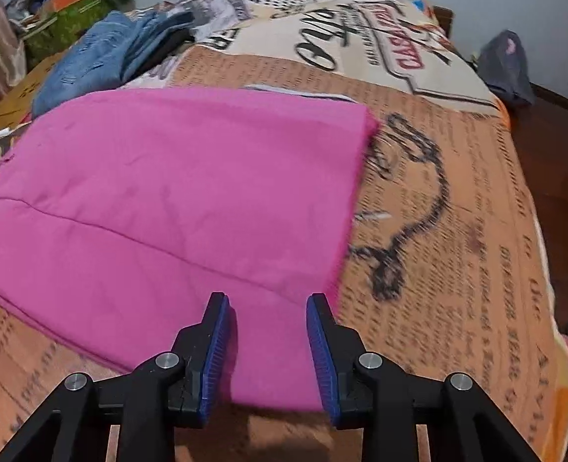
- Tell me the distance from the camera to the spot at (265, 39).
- Its depth is about 34.3 centimeters.
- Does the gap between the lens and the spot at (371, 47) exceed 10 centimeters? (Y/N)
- Y
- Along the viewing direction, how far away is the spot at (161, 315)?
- Depth: 12.4 centimeters.
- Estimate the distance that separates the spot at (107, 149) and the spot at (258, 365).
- Estimated: 17.1 centimeters.
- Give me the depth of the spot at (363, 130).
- Close to 21.6 centimeters.
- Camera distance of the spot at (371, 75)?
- Its depth is about 32.2 centimeters.
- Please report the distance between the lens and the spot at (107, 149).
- Estimated at 18.0 centimeters.
